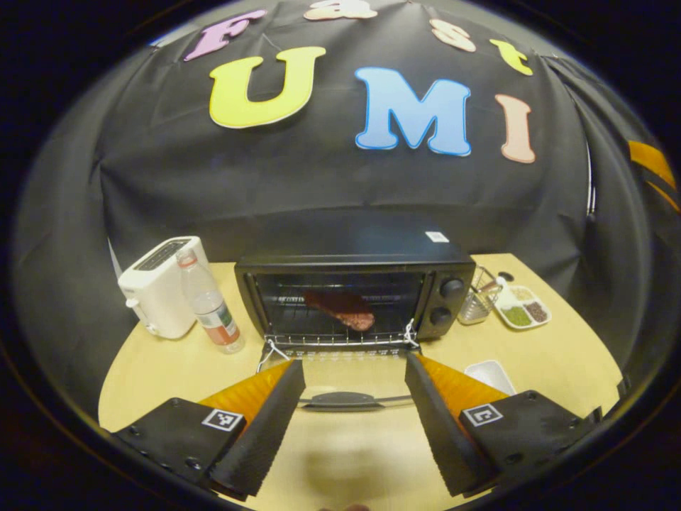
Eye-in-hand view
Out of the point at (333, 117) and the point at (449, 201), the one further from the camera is the point at (449, 201).
